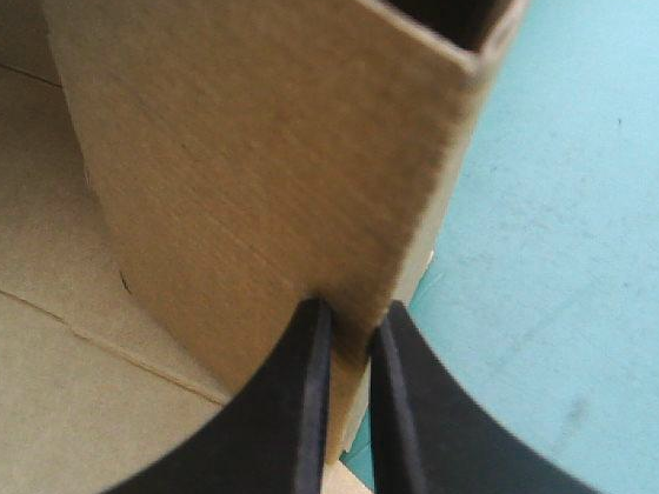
Input: If I wanted my jaws lined up with the teal-green desk cover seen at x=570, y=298, how far would I slide sideways? Round it.
Output: Right: 0.09 m.
Input: Moving forward 0.062 m along where it's aimed, does the hand stay short of the teal-green desk cover?
Output: Yes.
